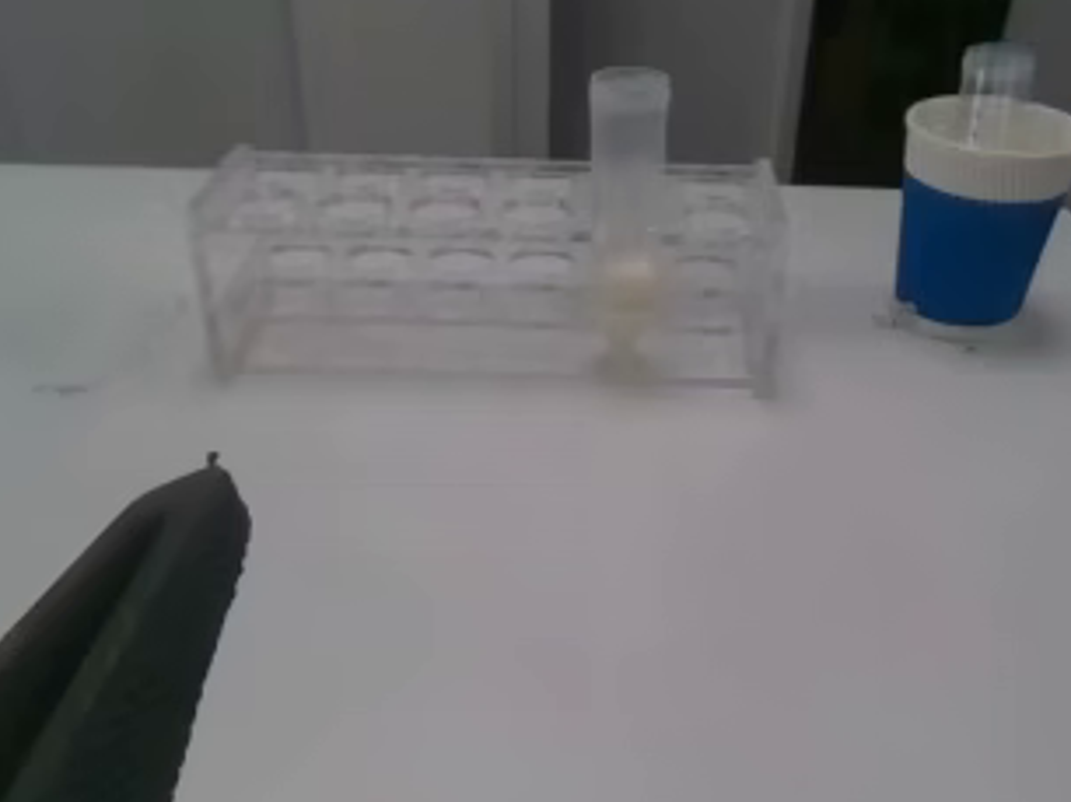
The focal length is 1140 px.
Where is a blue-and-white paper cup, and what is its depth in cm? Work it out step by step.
Pixel: (985, 190)
Edges: (904, 209), (1055, 219)
Span in the image = sqrt((1055 - 904)^2 + (219 - 209)^2) = 151 px
Real span: about 6.4 cm
Depth = focal length * real span / span in the image = 1140 * 6.4 / 151 = 48.3 cm
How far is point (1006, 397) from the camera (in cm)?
48.3
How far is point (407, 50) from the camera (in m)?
1.154
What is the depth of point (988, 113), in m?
0.500
